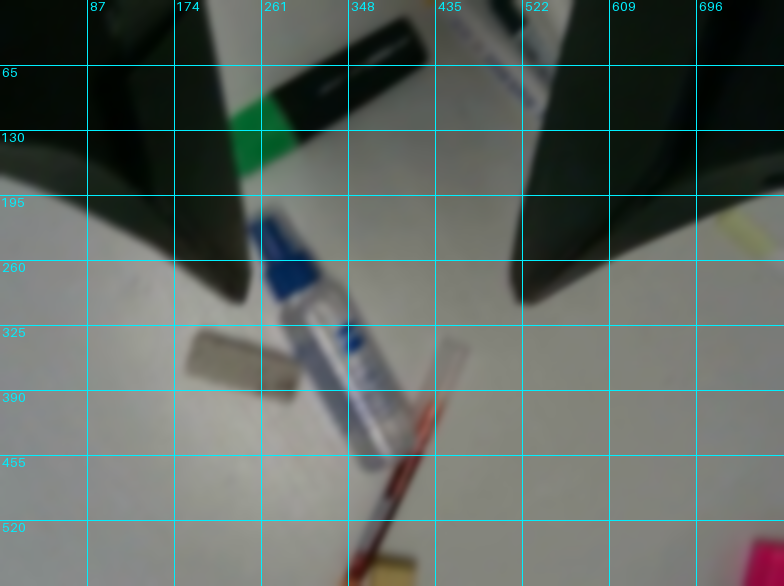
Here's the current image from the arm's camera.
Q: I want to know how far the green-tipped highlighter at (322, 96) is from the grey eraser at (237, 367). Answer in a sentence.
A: It comes to 131 mm.
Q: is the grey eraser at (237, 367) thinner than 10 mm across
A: No
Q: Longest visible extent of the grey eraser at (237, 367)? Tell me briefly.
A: Probably 54 mm.
